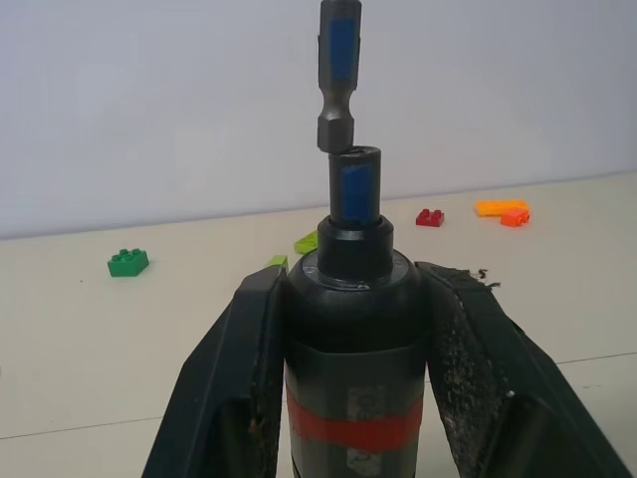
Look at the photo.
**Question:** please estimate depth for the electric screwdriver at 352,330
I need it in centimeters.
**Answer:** Its depth is about 7.8cm.

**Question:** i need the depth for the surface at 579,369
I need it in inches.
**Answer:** That's 11.3in.

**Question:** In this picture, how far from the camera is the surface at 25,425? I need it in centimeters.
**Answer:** 27.8cm or so.

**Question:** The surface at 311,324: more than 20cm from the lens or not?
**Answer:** no

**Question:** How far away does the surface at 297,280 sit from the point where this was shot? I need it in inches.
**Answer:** About 3.4in.

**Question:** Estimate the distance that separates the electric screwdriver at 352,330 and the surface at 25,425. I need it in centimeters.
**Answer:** 31.6cm

